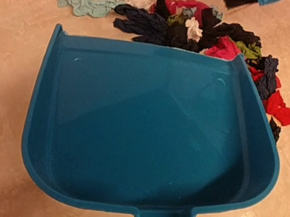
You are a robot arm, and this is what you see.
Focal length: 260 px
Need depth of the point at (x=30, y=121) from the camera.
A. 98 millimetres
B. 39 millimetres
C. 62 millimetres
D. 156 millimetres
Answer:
A.
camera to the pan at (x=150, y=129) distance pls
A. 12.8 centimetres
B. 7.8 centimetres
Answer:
A.
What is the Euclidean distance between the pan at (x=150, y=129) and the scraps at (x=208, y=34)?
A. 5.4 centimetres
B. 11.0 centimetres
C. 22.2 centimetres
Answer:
C.
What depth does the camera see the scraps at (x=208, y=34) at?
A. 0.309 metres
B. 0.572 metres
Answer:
A.
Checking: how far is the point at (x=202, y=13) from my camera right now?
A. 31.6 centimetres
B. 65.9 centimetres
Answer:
A.
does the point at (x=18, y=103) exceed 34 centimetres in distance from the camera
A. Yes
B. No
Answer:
B.
